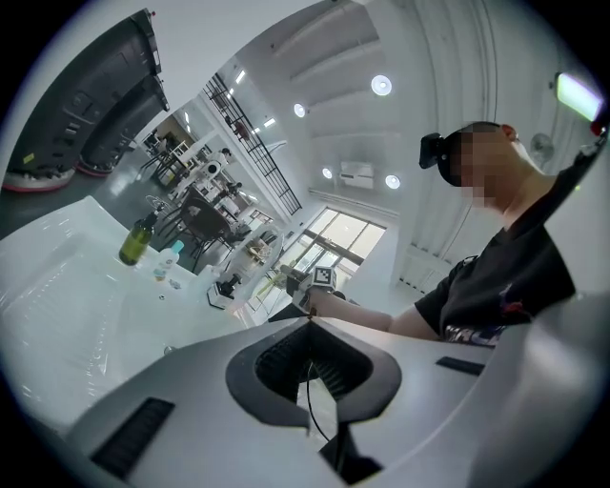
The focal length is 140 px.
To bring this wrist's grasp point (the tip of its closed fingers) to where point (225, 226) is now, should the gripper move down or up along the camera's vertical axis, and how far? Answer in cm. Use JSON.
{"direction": "up", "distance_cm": 23.0}

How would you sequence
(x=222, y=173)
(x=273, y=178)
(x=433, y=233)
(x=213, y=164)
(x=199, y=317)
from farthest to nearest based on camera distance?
(x=273, y=178)
(x=222, y=173)
(x=213, y=164)
(x=433, y=233)
(x=199, y=317)

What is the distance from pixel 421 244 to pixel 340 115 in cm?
426.0

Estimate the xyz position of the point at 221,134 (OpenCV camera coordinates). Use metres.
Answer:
(-2.922, -3.764, 3.812)

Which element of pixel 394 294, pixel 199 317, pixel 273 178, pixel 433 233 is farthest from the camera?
pixel 273 178

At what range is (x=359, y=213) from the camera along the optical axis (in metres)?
5.385

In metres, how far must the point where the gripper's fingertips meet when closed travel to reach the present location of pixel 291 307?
1.222

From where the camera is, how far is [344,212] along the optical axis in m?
5.729

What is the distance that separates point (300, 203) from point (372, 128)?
4.367 m

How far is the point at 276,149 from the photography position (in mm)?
5189

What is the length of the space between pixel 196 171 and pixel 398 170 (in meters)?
5.043

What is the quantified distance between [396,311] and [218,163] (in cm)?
540.5

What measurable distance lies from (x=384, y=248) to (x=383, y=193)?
74.63 inches

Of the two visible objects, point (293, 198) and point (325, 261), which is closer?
point (325, 261)

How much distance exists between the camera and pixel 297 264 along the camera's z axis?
17.320 ft

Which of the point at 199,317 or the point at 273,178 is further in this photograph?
the point at 273,178

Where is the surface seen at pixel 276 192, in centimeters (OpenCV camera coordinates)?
(-128.3, -224.6, 590.4)

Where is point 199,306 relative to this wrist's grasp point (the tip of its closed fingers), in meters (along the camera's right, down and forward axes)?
(-0.352, 0.147, 0.270)

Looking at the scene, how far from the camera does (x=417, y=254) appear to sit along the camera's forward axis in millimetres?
2301

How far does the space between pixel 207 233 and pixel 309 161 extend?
5.851 m

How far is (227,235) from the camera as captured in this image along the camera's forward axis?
6.425ft

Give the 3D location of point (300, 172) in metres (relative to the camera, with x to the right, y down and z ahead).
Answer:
(-0.283, -3.333, 6.217)

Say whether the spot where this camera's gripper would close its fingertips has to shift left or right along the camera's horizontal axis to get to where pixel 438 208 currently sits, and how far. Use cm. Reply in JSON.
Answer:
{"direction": "right", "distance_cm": 177.0}

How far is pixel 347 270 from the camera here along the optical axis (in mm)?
4532

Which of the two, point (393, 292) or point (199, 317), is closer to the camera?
point (199, 317)

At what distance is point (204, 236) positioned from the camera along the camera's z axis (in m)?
1.253

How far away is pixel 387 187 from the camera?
418.3 cm
